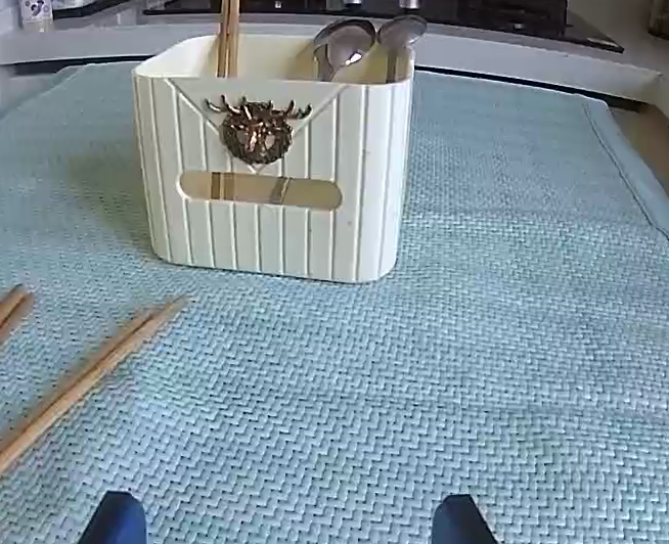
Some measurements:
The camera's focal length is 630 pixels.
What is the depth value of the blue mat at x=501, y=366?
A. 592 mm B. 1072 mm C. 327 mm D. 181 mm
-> C. 327 mm
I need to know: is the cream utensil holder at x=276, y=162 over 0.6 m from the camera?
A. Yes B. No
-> B. No
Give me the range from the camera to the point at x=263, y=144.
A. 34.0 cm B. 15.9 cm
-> A. 34.0 cm
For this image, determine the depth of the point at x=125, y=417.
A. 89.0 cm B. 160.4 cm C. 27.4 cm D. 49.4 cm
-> C. 27.4 cm
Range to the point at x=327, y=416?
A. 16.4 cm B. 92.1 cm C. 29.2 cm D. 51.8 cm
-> C. 29.2 cm
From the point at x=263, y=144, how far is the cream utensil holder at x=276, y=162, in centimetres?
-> 1.3 cm
